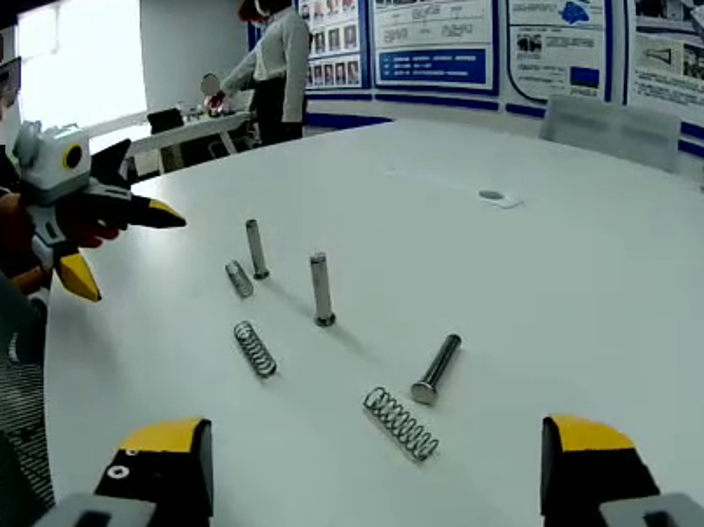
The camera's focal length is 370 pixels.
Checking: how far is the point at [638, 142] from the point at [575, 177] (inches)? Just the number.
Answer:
15
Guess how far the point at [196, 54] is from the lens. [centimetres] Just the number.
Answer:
378
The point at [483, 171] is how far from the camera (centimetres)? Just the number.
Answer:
64
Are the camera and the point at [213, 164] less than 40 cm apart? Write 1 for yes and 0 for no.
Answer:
0
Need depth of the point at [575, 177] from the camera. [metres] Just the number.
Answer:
0.61
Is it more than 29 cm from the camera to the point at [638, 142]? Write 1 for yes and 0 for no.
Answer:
1
